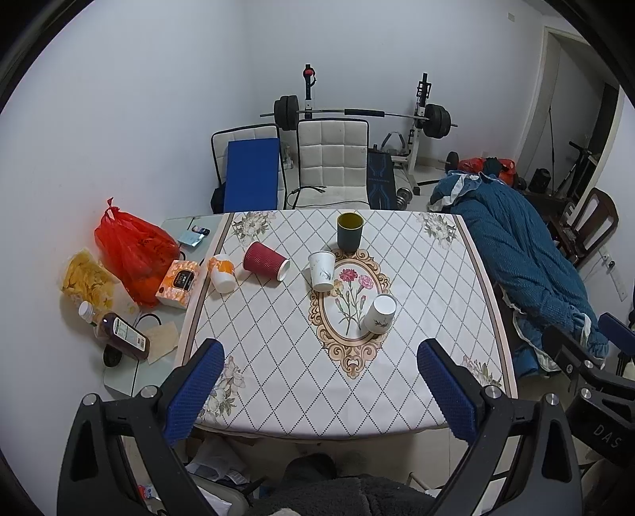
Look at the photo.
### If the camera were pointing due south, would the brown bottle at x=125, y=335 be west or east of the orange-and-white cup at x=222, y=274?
east

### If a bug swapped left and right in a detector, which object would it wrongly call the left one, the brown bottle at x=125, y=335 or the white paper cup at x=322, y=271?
the white paper cup

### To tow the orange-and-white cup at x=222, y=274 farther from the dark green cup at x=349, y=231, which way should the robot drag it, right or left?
left

